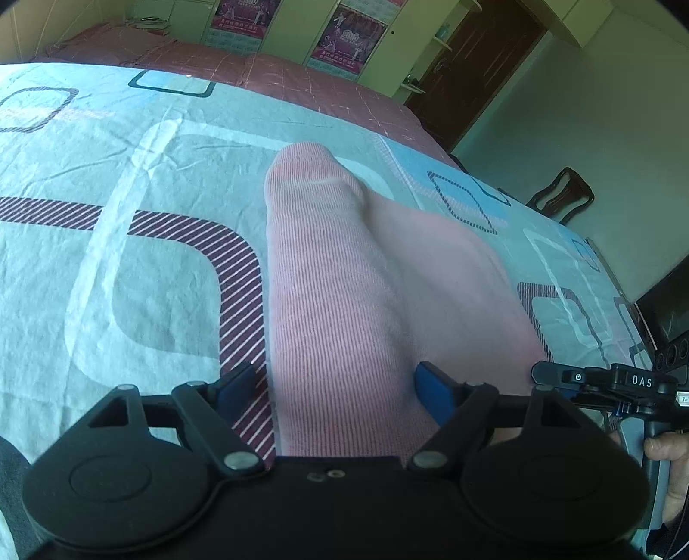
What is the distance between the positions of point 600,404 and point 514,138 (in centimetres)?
331.4

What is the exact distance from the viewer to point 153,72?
29.2cm

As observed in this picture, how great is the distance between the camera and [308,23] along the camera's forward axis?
63.56 inches

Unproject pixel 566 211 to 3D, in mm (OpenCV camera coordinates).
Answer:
(1862, -661, 2065)

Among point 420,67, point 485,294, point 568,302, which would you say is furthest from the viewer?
point 420,67

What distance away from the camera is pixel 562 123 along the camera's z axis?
207.7 cm

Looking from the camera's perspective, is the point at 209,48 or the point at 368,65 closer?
the point at 209,48

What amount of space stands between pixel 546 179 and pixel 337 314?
299.4 cm

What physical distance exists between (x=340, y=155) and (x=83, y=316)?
30.5cm

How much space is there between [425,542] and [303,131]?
1.246 ft

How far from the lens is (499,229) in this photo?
0.456 meters

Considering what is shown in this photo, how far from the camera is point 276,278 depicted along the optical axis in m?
0.173

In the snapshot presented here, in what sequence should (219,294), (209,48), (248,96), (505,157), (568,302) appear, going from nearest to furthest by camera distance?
(219,294) → (248,96) → (568,302) → (209,48) → (505,157)

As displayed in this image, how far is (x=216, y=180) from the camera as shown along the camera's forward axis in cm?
22.6

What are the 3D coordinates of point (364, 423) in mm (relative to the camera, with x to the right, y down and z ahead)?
(11, 56, 130)

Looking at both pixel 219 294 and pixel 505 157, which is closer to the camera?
pixel 219 294

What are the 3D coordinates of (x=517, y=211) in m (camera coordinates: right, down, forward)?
(0.375, -0.168, 0.578)

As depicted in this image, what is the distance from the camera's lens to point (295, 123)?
0.343 meters

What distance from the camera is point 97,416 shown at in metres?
0.068

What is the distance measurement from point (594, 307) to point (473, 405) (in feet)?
2.157

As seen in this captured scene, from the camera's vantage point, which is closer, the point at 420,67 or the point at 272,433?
the point at 272,433

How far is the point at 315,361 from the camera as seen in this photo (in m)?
0.141

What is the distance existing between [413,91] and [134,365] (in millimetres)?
3144
